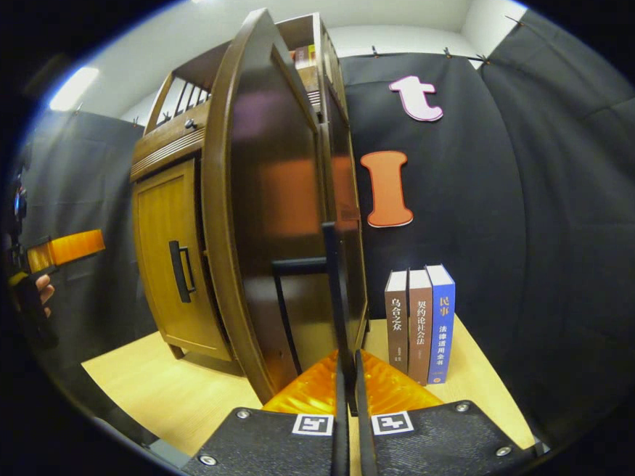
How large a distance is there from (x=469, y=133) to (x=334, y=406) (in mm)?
1024

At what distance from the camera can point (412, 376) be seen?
15.36 inches

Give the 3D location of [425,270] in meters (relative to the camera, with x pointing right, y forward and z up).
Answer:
(0.250, 0.493, -0.085)

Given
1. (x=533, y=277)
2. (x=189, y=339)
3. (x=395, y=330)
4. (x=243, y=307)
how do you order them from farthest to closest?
(x=533, y=277)
(x=189, y=339)
(x=395, y=330)
(x=243, y=307)

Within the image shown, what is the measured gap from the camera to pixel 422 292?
36.9cm

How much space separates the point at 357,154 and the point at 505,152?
62.8 cm

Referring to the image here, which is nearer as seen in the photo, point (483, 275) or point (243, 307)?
point (243, 307)

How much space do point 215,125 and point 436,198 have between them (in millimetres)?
838

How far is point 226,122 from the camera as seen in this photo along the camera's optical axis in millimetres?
93

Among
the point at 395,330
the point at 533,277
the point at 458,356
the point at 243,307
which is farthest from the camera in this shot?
the point at 533,277

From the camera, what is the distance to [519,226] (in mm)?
653

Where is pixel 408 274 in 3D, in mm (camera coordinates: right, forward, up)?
(206, 494, -95)

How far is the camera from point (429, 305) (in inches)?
14.39

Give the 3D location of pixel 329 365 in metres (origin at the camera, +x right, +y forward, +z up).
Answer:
(0.005, 0.112, -0.081)

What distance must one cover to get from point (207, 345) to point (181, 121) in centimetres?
65.0

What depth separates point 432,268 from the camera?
49.4cm

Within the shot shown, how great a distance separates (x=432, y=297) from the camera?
1.193ft

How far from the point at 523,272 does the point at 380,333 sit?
2.154 feet

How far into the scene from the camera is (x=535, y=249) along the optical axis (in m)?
0.61

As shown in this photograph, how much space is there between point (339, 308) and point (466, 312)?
93.3cm

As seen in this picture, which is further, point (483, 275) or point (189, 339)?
point (483, 275)

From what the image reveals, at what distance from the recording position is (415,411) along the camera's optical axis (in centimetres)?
5.6

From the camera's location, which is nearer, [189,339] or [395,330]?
[395,330]
